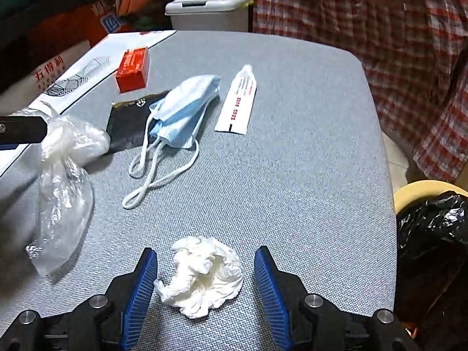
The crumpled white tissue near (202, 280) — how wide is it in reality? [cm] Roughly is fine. 4 centimetres
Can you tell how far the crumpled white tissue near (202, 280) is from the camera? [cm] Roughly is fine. 13 centimetres
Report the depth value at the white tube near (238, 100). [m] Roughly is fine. 0.24 metres
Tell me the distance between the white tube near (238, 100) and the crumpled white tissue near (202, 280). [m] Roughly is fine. 0.18 metres
